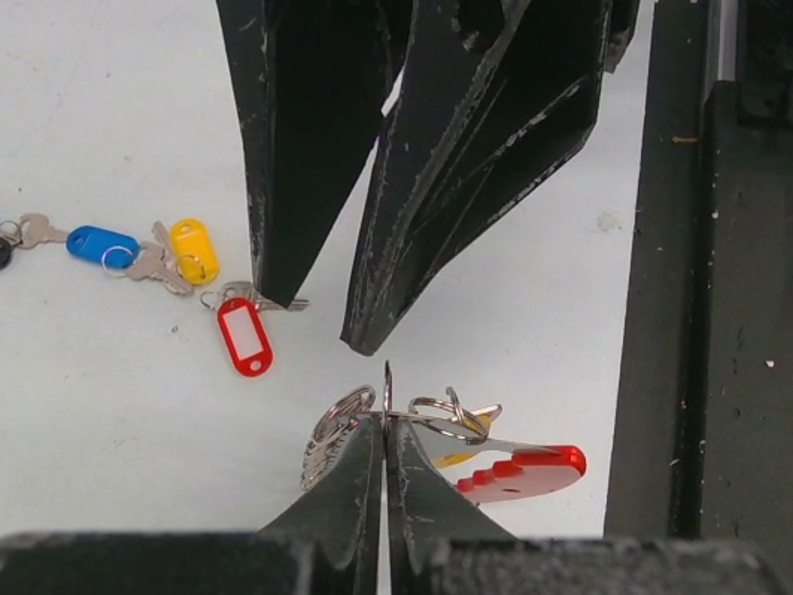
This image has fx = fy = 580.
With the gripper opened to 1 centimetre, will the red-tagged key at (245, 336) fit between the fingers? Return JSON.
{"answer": false}
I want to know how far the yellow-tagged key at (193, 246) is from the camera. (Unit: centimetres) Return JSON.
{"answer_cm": 34.4}
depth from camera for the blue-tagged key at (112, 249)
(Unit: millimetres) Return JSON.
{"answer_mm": 346}
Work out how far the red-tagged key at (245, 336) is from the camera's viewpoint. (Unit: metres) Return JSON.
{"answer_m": 0.324}
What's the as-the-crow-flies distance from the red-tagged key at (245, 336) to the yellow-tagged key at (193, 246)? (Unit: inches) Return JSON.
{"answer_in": 2.7}
